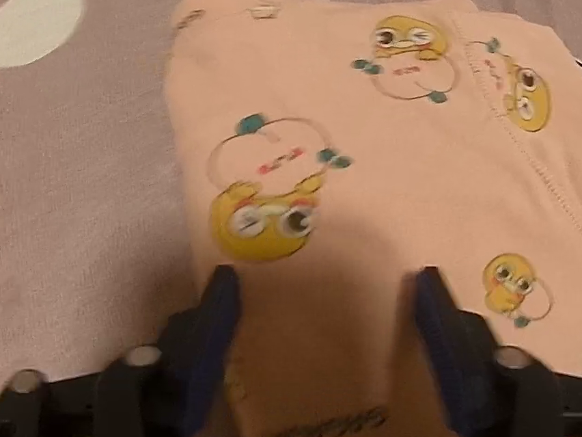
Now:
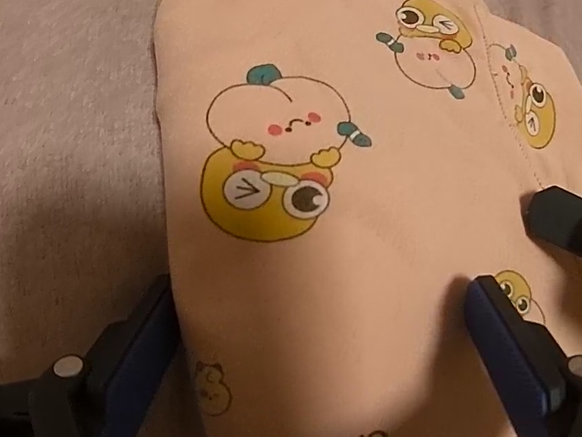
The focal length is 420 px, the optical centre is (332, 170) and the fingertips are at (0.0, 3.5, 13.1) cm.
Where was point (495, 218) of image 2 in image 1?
[487, 207]
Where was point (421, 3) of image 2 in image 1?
[395, 21]
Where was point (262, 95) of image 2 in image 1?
[251, 142]
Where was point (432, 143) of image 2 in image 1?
[414, 150]
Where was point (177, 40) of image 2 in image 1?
[180, 109]
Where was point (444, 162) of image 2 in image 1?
[427, 165]
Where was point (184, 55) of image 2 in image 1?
[187, 121]
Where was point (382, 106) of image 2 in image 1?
[362, 127]
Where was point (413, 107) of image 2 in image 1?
[394, 120]
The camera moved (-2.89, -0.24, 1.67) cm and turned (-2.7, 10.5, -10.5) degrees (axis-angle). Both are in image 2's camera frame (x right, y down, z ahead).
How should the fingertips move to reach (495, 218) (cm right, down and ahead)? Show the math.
In image 1: (487, 207)
Lens distortion: small
Without the rotation = (487, 207) rotated by (2.7, -10.5, 10.5) degrees = (397, 205)
Shift in x = 397 - 495 = -98 px
Pixels from centre = 397 - 332 = 65 px
Depth = (focal length * move right - pixels from centre * move ahead) / shift = (420 * (-2.89) - 65 * 1.67) / (-98) = (-1213.8 - 108.55) / (-98) = -1322.35 / (-98) = 13.5 cm
Right of the camera ~ 5.6 cm
Down from the camera ~ 1.6 cm
Offset = (right, down, depth) - fingertips = (5.6, 1.6, 13.5) - (0.0, 3.5, 13.1) = (5.6, -1.9, 0.4) cm
Would closing now pinch that exact spot? no
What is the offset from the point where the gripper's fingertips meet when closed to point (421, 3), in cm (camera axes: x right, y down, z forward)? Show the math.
In image 1: (395, 21)
Lens distortion: noticeable, but triangulation still works here
Without the rotation = (395, 21) rotated by (2.7, -10.5, 10.5) degrees = (346, 8)
Shift in x = 346 - 421 = -75 px
Pixels from centre = 346 - 332 = 14 px
Depth = (focal length * move right - pixels from centre * move ahead) / shift = (420 * (-2.89) - 14 * 1.67) / (-75) = (-1213.8 - 23.38) / (-75) = -1237.18 / (-75) = 16.5 cm
Right of the camera ~ 3.8 cm
Down from the camera ~ -7.1 cm
Offset = (right, down, depth) - fingertips = (3.8, -7.1, 16.5) - (0.0, 3.5, 13.1) = (3.8, -10.6, 3.4) cm
Would closing now pinch that exact spot? no
